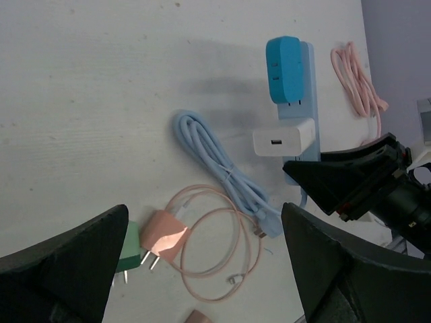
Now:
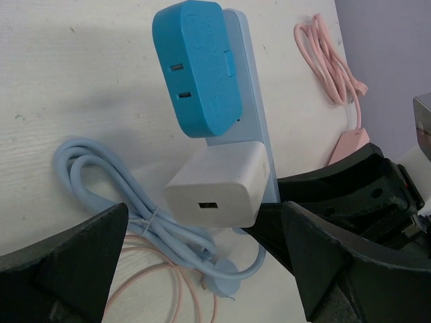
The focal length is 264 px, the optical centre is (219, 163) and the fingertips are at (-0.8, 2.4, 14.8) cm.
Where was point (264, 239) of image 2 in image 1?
[305, 186]
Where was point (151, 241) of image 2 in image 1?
[228, 187]
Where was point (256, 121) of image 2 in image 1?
[311, 105]
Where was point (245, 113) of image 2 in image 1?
[304, 100]
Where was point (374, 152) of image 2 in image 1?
[389, 136]
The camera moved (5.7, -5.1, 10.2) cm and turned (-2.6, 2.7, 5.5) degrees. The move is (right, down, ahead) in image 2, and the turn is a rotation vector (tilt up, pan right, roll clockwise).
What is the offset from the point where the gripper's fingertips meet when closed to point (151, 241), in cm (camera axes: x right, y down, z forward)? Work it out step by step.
Match in image 1: (228, 187)
Lens distortion: small
Corrected for the turn = (228, 187) rotated by (2.6, -2.7, -5.5) degrees = (217, 175)
Disparity in x = 217 − 151 = 66 px
Pixels from centre = 217 − 219 = -2 px
Depth = (focal length × move right − pixels from centre × move ahead) ÷ disparity = (264 × 5.7 − (-2) × 10.2) ÷ 66 = (1504.8 − (-20.4)) ÷ 66 = 1525.2 ÷ 66 = 23.1 cm
Right of the camera = (x − centre x) × depth ÷ focal length = (151 − 219) × 23.1 ÷ 264 = -6.0 cm
Down from the camera = (y − centre y) × depth ÷ focal length = (241 − 163) × 23.1 ÷ 264 = 6.8 cm
From the fingertips = (right, down, depth) − fingertips = (-6.0, 6.8, 23.1) − (-0.8, 2.4, 14.8) = (-5.2, 4.4, 8.3) cm
Between the fingers? no
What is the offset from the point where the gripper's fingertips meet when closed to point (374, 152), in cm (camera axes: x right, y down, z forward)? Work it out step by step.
Match in image 1: (389, 136)
Lens distortion: small
Corrected for the turn = (389, 136) rotated by (2.6, -2.7, -5.5) degrees = (369, 110)
Disparity in y = 110 − 152 = -42 px
Pixels from centre = 110 − 163 = -53 px
Depth = (focal length × move down − pixels from centre × move ahead) ÷ disparity = (264 × (-5.1) − (-53) × 10.2) ÷ (-42) = (-1346.4 − (-540.6)) ÷ (-42) = -805.8 ÷ (-42) = 19.2 cm
Right of the camera = (x − centre x) × depth ÷ focal length = (374 − 219) × 19.2 ÷ 264 = 11.3 cm
Down from the camera = (y − centre y) × depth ÷ focal length = (152 − 163) × 19.2 ÷ 264 = -0.8 cm
From the fingertips = (right, down, depth) − fingertips = (11.3, -0.8, 19.2) − (-0.8, 2.4, 14.8) = (12.1, -3.2, 4.4) cm
Between the fingers? no
